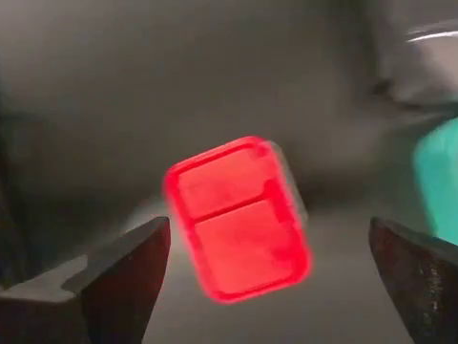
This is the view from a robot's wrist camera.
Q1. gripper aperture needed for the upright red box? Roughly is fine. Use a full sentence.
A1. Edge to edge, the upright red box spans 49mm.

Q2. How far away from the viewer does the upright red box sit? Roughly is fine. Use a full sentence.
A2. The z-distance from the camera to the upright red box is 131mm.

